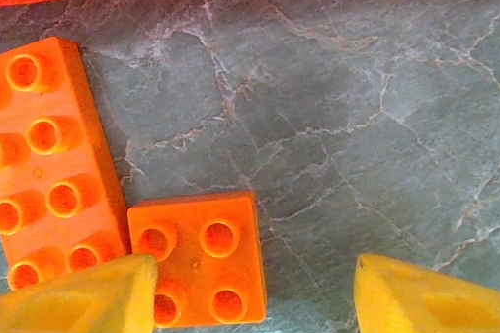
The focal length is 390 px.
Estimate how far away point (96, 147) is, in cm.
10.1
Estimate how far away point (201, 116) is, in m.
0.103
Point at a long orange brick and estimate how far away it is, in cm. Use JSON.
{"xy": [35, 160], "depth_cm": 9.9}
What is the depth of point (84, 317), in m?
0.063
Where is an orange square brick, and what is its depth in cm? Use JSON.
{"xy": [203, 254], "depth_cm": 9.7}
